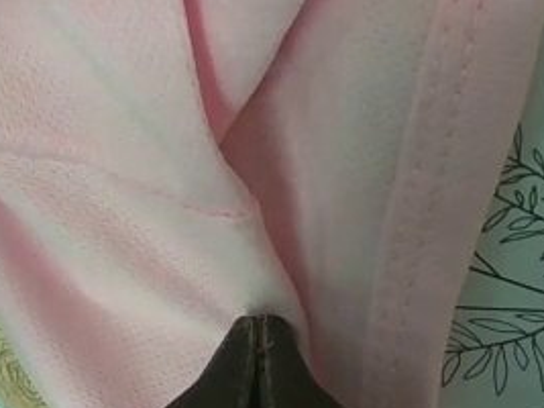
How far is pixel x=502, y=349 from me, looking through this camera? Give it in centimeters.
12.8 centimeters
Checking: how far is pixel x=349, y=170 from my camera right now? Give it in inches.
4.9 inches
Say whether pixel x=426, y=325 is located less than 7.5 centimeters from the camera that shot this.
No
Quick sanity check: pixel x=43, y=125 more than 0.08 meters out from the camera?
Yes
